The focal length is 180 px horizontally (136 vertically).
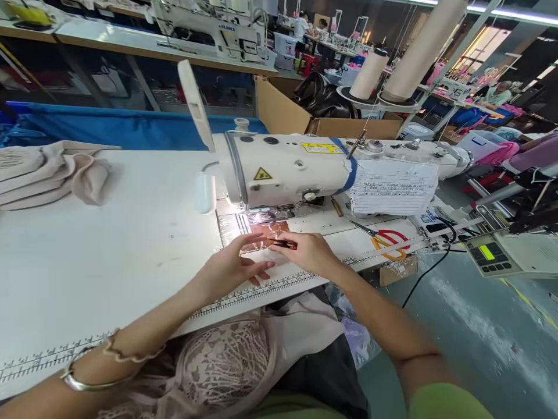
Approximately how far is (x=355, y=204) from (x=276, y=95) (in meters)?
0.53

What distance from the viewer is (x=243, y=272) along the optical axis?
27.1cm

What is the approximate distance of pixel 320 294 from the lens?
48.2cm

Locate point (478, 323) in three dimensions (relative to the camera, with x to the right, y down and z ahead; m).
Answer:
(1.275, 0.994, 0.906)

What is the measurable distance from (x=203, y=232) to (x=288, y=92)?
66.7cm

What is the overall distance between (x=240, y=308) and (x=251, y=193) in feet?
0.82

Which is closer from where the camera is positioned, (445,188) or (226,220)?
(226,220)

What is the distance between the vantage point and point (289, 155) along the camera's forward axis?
0.23 meters

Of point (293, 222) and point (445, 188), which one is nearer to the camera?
point (293, 222)

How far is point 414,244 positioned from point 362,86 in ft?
1.74

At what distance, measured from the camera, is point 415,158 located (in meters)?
0.26

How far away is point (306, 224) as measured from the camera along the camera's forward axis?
437mm

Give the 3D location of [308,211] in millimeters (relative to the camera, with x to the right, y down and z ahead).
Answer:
(77, 7, 461)

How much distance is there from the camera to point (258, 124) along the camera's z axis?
0.77 metres

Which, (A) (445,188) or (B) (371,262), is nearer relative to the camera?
(B) (371,262)

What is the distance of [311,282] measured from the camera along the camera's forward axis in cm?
34.8

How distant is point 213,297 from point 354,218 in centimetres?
35.7

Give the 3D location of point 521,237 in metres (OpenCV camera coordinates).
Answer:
(0.448, 0.072, 0.244)

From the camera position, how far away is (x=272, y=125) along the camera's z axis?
64.8cm

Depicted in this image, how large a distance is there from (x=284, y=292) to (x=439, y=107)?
12.620 feet

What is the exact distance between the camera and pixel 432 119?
2589 millimetres
